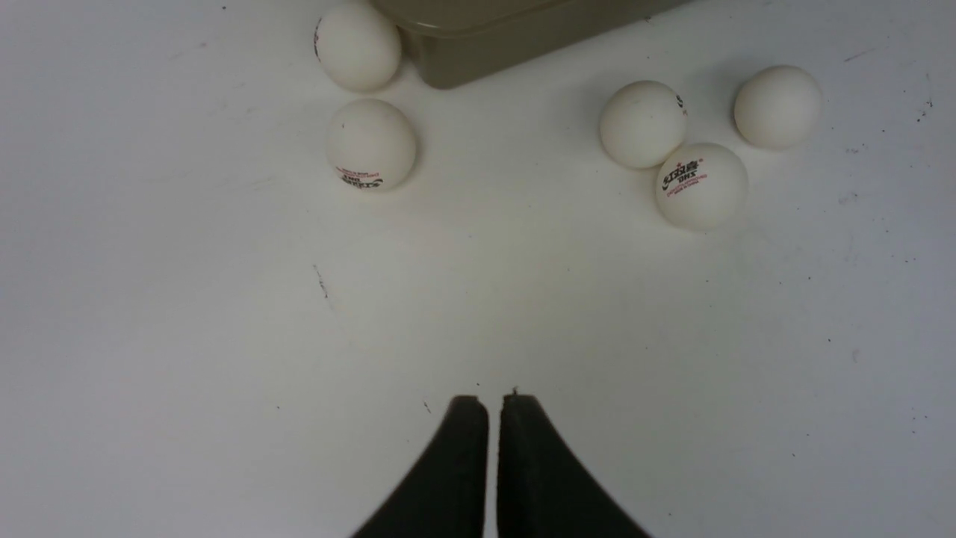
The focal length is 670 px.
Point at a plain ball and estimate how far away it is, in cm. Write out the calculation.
Location: (778, 109)
Edge pixels: (742, 88), (813, 126)
Span in pixels = sqrt((813 - 742)^2 + (126 - 88)^2) = 81 px
Actual span ≈ 3.9 cm
Depth = focal length * actual span / span in pixels = 670 * 3.9 / 81 = 32.3 cm
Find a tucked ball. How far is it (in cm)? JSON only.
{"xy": [356, 36], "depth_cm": 30.3}
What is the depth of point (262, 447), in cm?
27.4
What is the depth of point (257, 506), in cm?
26.6
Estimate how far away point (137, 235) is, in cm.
29.9
